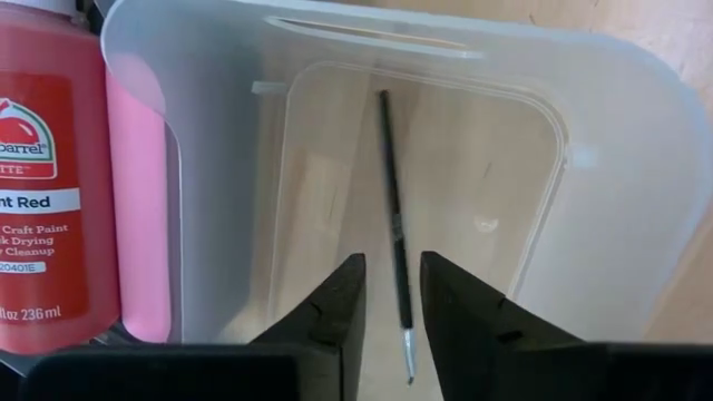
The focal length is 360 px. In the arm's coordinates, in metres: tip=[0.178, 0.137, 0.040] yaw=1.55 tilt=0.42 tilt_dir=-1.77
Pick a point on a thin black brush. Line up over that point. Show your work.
Thin black brush: at (392, 194)
Spot straight below the gripper: (432, 217)
Error right in the image: about -0.018 m
Error up in the image: about 0.008 m
Image right, in the arm's axes = (cos(yaw), sin(yaw)) = (cos(1.55), sin(1.55)) = (0.021, 1.000)
Image up, in the arm's axes = (-sin(yaw), cos(yaw)) = (-1.000, 0.021)
Move = error right * image right + error up * image up = -0.018 * (0.021, 1.000) + 0.008 * (-1.000, 0.021) = (-0.008, -0.018) m
New position = tip + move = (0.178, 0.137) + (-0.008, -0.018) = (0.170, 0.119) m
Distance to move = sqrt((-0.008)^2 + (-0.018)^2) = 0.01970 m
Lined up before moving (within 0.02 m)? 0.01970 < 0.02, so yes
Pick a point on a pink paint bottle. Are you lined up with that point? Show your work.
Pink paint bottle: at (56, 191)
Spot straight below the gripper: (432, 217)
Error right in the image: about -0.131 m
Error up in the image: about 0.015 m
Image right, in the arm's axes = (cos(yaw), sin(yaw)) = (cos(1.55), sin(1.55)) = (0.021, 1.000)
Image up, in the arm's axes = (-sin(yaw), cos(yaw)) = (-1.000, 0.021)
Move = error right * image right + error up * image up = -0.131 * (0.021, 1.000) + 0.015 * (-1.000, 0.021) = (-0.018, -0.131) m
New position = tip + move = (0.178, 0.137) + (-0.018, -0.131) = (0.160, 0.006) m
Distance to move = sqrt((-0.018)^2 + (-0.131)^2) = 0.132 m
Lined up (within 0.02 m)? 0.132 >= 0.02, so no
